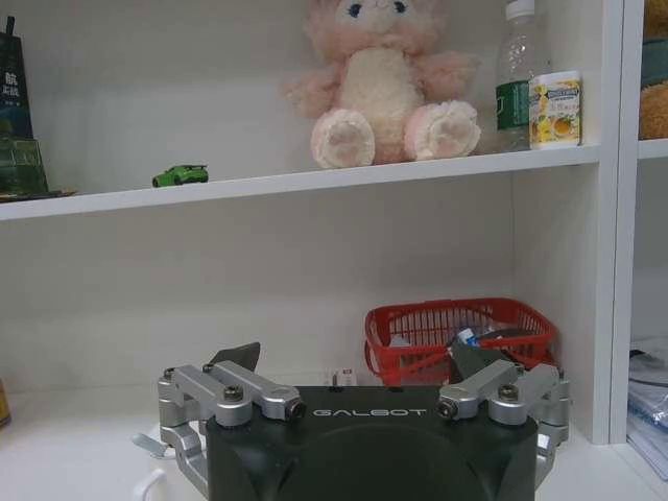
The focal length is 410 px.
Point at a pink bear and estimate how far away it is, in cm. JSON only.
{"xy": [383, 103], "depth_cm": 50.3}
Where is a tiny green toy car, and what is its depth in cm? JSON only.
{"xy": [182, 174], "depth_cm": 47.6}
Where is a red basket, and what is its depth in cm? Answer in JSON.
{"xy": [428, 326], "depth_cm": 69.8}
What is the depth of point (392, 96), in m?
0.505
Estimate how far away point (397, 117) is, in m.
0.502
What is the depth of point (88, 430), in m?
0.620
